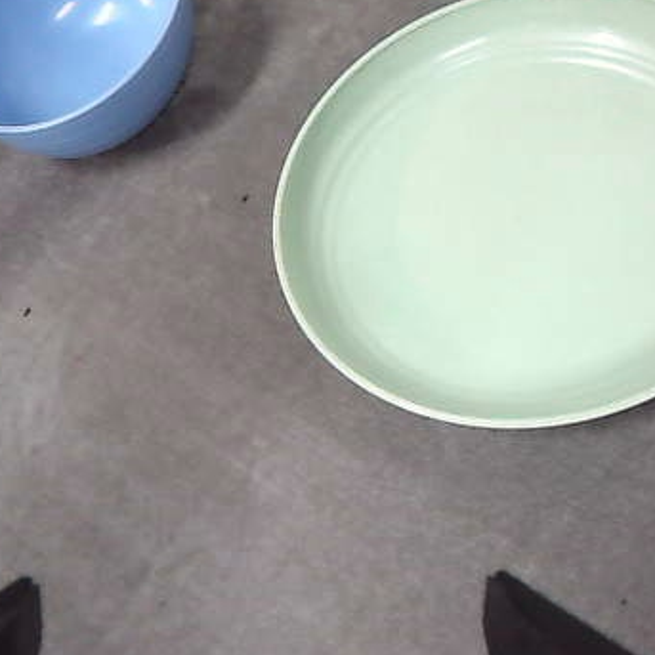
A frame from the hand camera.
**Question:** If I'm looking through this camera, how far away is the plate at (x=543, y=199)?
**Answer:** I'd say 14.2 inches.

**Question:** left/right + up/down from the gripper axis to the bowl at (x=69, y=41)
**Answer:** Move 4.2 inches left and 3.2 inches up.

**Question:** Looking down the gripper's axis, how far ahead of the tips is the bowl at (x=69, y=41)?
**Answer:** 16.4 inches more.

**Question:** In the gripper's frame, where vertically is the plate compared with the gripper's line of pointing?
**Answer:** Should be 0.7 inches up.

